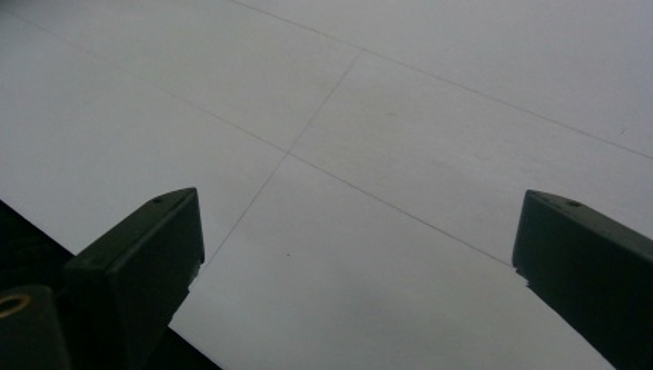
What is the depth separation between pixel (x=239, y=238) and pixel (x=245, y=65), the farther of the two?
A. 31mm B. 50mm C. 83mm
B
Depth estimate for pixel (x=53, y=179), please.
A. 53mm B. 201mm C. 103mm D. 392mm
B
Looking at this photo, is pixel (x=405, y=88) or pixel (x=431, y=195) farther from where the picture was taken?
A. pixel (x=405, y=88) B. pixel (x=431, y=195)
A
